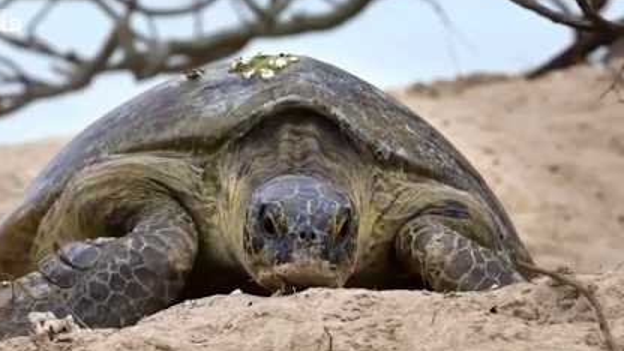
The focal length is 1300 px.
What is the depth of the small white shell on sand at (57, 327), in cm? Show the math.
Edge pixels: (27, 318), (80, 329)
True size ≈ 13.1 cm
Apparent size = √((80 - 27)² + (329 - 318)²) = 54 px
Distance from the camera = focal length · true size / apparent size = 1300 · 13.1 / 54 = 315.4 cm
